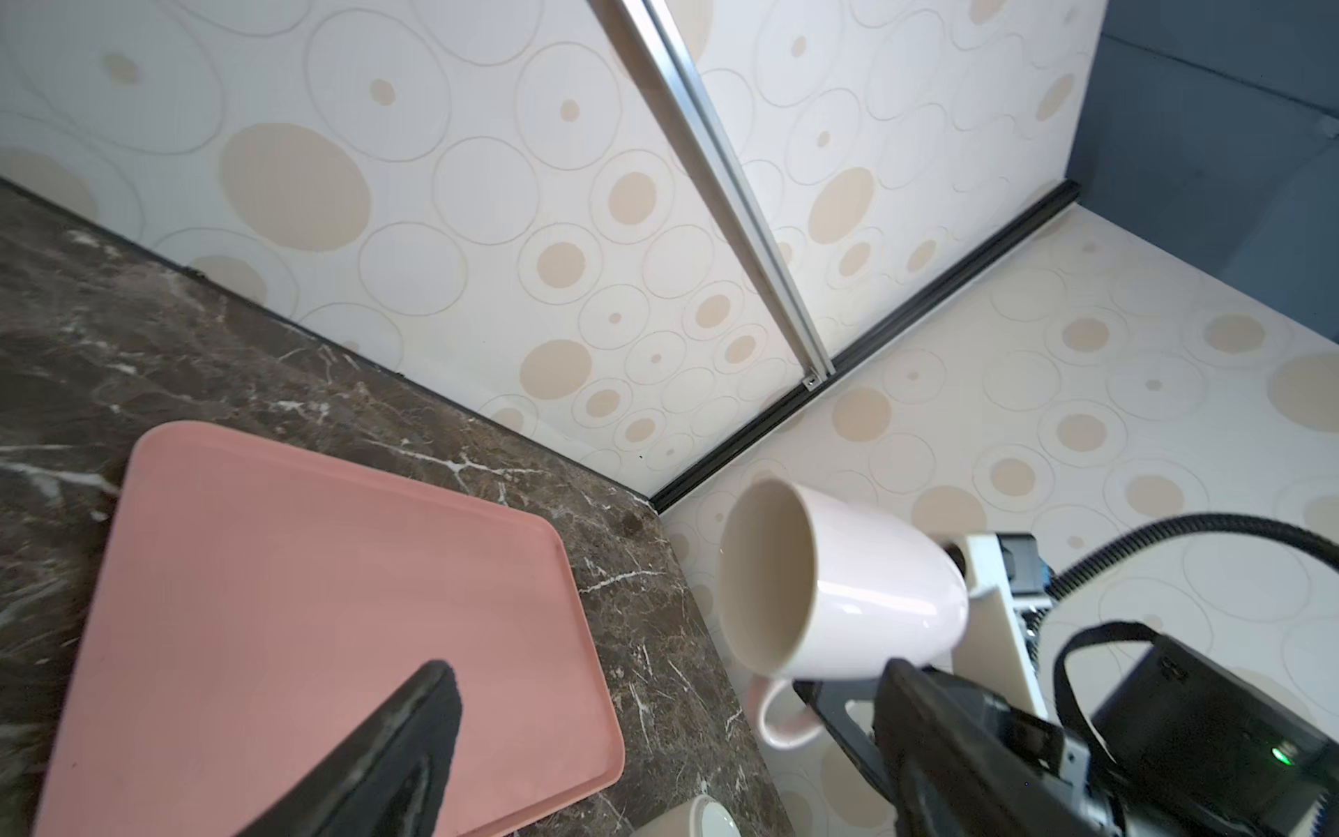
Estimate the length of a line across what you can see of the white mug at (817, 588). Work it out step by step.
Actual span ≈ 10.3 cm
Endpoints: (728, 647), (912, 527)
Apparent span = √((912 - 728)² + (647 - 527)²) = 220 px
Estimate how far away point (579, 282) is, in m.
0.589
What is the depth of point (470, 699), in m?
0.363
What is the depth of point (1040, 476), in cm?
71.6
